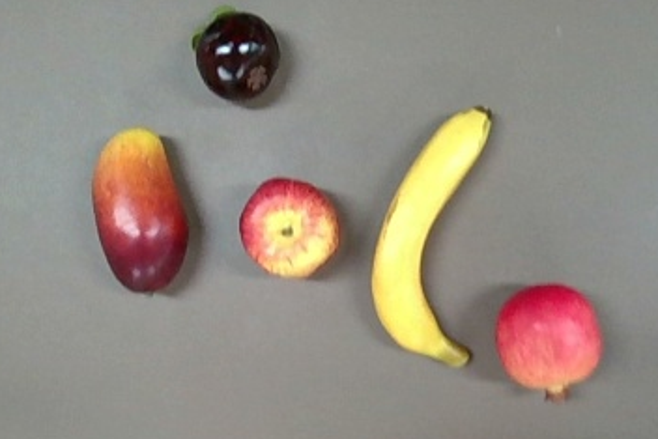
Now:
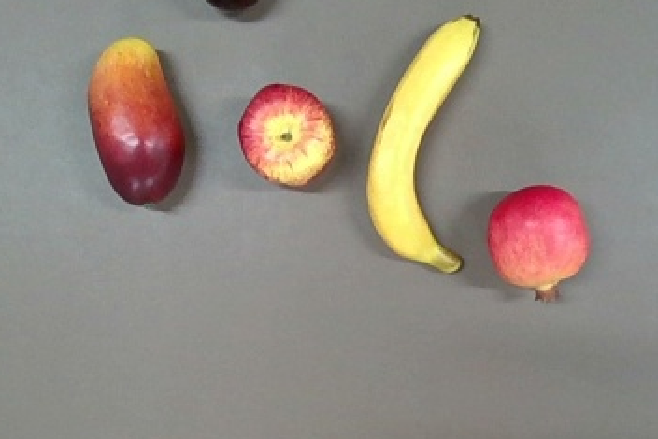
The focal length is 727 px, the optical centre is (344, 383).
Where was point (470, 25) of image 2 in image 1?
[480, 117]
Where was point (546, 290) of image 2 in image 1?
[556, 391]
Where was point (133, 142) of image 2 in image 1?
[134, 233]
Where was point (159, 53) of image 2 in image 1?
[165, 140]
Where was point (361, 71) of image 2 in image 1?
[369, 160]
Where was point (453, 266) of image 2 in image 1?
[460, 359]
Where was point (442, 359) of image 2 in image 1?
out of view
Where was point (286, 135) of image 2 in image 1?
[287, 230]
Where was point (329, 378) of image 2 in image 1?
out of view
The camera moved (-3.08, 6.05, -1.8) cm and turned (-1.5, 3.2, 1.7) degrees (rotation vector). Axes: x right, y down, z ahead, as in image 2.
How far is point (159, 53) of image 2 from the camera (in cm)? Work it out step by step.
Match in image 1: (165, 140)
Lens distortion: small
Without the rotation = (165, 140) rotated by (1.5, -3.2, -1.7) degrees = (112, 121)
Shift in y = 121 - 53 = 68 px
Pixels from centre = 121 - 383 = -262 px
Depth = (focal length × move down - pixels from centre × move ahead) / shift = (727 × 6.05 - (-262) × (-1.8)) / 68 = (4398.35 - 471.6) / 68 = 3926.75 / 68 = 57.7 cm
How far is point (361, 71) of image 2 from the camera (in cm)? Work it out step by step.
Match in image 1: (369, 160)
Lens distortion: small
Without the rotation = (369, 160) rotated by (1.5, -3.2, -1.7) degrees = (321, 139)
Shift in y = 139 - 71 = 68 px
Pixels from centre = 139 - 383 = -244 px
Depth = (focal length × move down - pixels from centre × move ahead) / shift = (727 × 6.05 - (-244) × (-1.8)) / 68 = (4398.35 - 439.2) / 68 = 3959.15 / 68 = 58.2 cm
